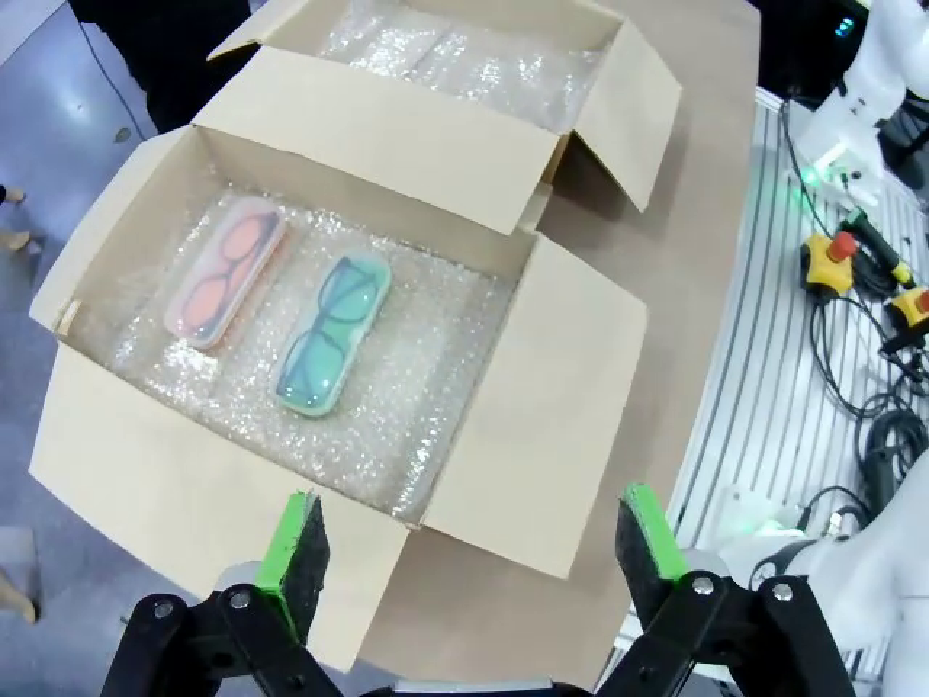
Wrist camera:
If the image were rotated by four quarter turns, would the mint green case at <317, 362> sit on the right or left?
left
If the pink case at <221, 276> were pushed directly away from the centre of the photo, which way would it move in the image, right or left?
left
